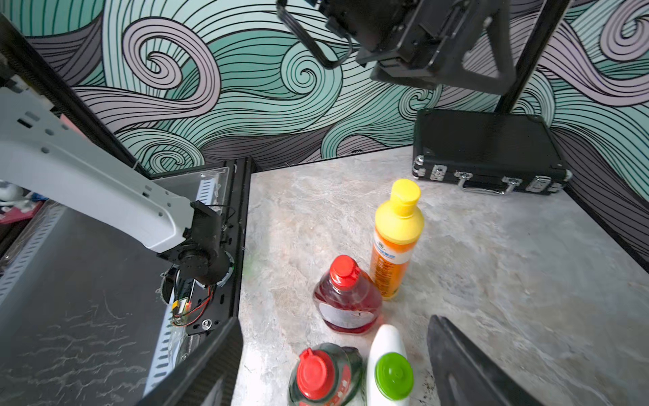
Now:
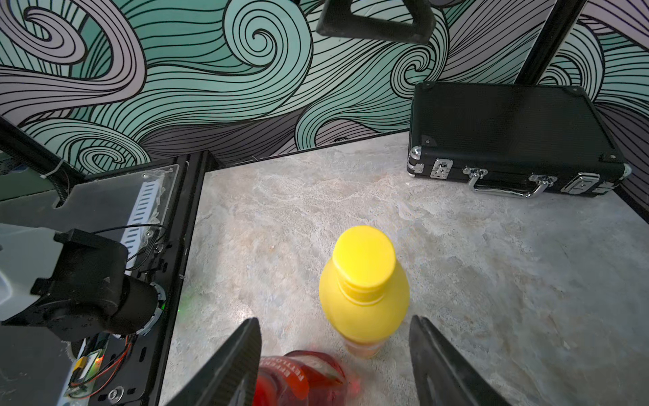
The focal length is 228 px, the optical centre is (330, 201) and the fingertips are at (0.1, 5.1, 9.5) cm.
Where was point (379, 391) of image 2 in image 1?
[397, 321]
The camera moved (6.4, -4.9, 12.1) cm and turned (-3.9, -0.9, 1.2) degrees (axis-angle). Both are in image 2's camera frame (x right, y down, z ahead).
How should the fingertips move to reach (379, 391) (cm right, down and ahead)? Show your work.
Match in image 1: (397, 321)
Lens distortion: small
Corrected for the turn = (397, 321) rotated by (3.9, 0.9, -1.2) degrees = (401, 301)
Disparity in y = 301 - 391 = -90 px
Pixels from centre = 301 - 201 = 100 px
Depth = (focal length × move down - pixels from centre × move ahead) / disparity = (228 × (-4.9) - 100 × 12.1) / (-90) = (-1117.2 - 1210) / (-90) = -2327.2 / (-90) = 25.9 cm
Right of the camera ≈ 5.5 cm
Down from the camera ≈ 20.2 cm
Offset = (right, down, depth) - fingertips = (5.5, 20.2, 25.9) - (0.1, 5.1, 9.5) = (5.4, 15.1, 16.4) cm
Between the fingers? no
